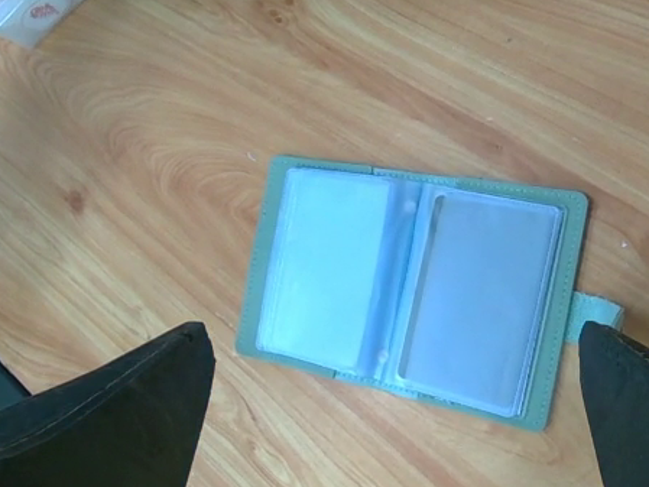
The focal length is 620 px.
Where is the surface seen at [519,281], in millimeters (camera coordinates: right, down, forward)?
(85, 16, 260)

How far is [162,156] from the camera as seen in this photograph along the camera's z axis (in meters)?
0.368

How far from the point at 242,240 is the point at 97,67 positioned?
0.153m

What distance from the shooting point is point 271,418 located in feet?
1.045

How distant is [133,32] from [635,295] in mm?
316

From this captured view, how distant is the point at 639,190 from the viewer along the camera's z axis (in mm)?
247

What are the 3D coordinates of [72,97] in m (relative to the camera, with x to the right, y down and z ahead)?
(-0.153, -0.090, 0.404)

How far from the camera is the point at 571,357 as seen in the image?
25.2cm

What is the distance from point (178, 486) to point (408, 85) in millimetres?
224

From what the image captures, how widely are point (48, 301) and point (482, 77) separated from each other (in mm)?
289

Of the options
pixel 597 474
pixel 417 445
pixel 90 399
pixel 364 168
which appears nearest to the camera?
pixel 90 399

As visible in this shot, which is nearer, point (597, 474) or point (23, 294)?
point (597, 474)

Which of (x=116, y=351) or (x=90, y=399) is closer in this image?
(x=90, y=399)

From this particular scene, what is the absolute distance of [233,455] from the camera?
0.327m

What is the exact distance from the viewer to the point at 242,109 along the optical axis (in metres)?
0.345

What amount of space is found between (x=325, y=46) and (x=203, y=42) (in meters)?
0.079

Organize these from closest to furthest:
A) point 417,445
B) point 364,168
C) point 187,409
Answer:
point 187,409, point 417,445, point 364,168

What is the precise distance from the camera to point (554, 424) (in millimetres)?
253

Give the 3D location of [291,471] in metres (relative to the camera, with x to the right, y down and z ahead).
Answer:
(-0.016, 0.115, 0.310)

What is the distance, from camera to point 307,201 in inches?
12.09

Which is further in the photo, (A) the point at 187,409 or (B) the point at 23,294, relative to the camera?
(B) the point at 23,294

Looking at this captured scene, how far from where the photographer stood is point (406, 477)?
0.282 metres

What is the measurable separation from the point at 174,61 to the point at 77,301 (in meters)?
0.153
